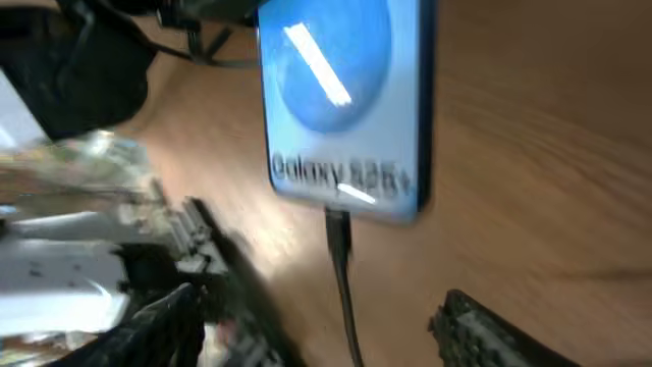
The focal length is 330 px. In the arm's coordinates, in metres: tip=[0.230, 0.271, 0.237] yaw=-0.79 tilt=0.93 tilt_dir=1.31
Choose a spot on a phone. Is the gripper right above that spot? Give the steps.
Phone: pixel (347, 49)
Spot straight below the gripper: (480, 300)
Error right in the image: about 0.013 m (measured in the arm's xy plane; from this camera angle, the point appears left of the landing spot)
Error up in the image: about 0.080 m
Image right, in the arm's axes = (cos(yaw), sin(yaw)) = (cos(-0.79), sin(-0.79)) = (0.704, -0.710)
Image up, in the arm's axes = (-sin(yaw), cos(yaw)) = (0.710, 0.704)
Move = error right * image right + error up * image up = 0.013 * (0.704, -0.710) + 0.080 * (0.710, 0.704) = (0.066, 0.047) m
Target = tip + move = (0.230, 0.271) + (0.066, 0.047) = (0.296, 0.318) m
Length of the move = sqrt(0.066^2 + 0.047^2) = 0.081 m
Lined up (within 0.02 m)? 0.081 >= 0.02, so no
